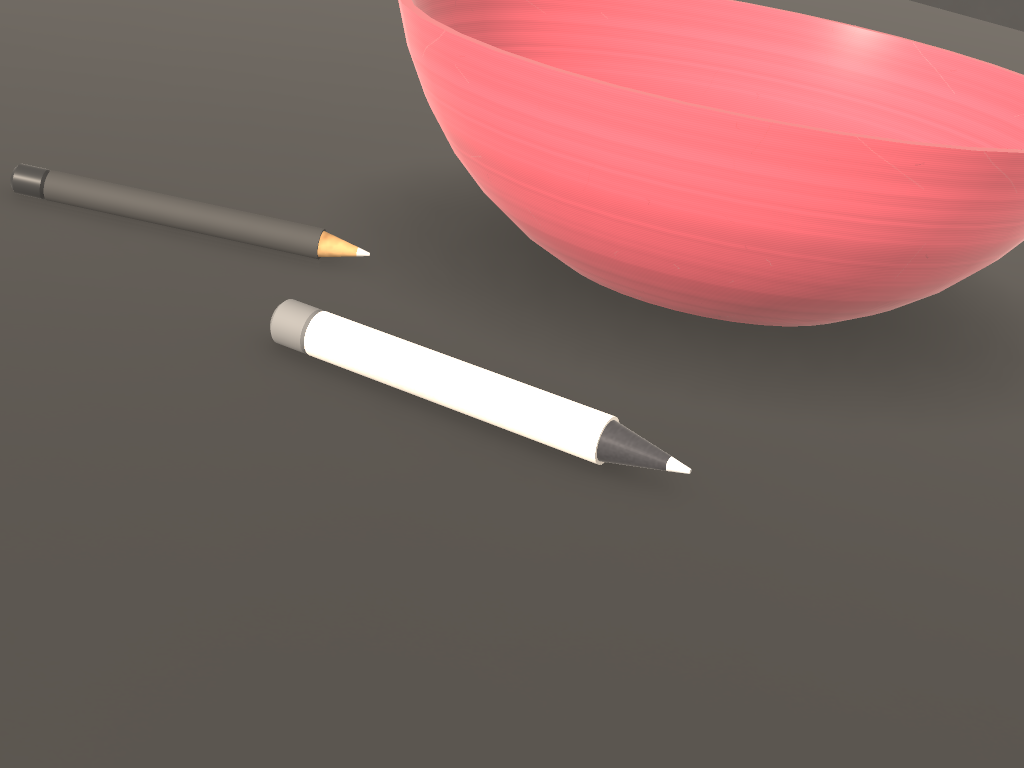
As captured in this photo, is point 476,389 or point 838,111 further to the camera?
point 838,111

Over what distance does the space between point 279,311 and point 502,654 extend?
0.394 feet

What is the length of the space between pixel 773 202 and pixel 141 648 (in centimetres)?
18.4

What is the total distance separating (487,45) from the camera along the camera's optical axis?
380 millimetres

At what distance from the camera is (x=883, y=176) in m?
0.362

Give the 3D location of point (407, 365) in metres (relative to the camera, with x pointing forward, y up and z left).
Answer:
(0.336, 0.004, 0.020)

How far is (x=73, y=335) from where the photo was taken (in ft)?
1.115

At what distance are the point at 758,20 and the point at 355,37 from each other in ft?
0.705

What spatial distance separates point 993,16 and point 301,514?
280.7 cm

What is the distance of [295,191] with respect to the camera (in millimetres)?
463

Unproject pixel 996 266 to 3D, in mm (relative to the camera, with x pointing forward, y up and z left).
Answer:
(517, 35, -145)

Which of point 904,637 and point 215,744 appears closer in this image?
point 215,744

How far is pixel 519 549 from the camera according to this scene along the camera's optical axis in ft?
0.937

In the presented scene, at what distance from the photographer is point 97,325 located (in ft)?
1.139

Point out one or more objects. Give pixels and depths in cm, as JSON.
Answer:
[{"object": "pen", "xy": [466, 388], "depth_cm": 33.1}]

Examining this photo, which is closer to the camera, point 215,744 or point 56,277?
point 215,744

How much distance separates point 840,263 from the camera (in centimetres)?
38.2

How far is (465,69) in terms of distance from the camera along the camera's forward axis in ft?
1.274
